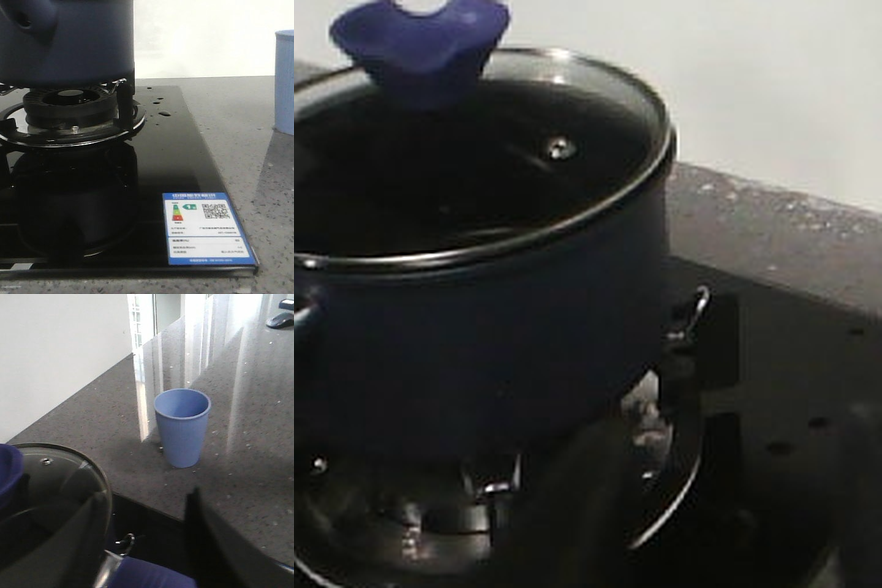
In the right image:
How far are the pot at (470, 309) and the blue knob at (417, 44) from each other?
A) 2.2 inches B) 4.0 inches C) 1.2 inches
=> B
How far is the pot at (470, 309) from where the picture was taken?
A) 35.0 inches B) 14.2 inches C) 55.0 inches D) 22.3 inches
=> B
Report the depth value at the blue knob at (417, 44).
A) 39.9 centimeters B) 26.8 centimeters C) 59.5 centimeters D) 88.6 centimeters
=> A
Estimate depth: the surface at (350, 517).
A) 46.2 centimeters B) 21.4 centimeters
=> A
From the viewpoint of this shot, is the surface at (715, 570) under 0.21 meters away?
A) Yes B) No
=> B
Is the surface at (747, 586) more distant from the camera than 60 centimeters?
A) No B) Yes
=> A
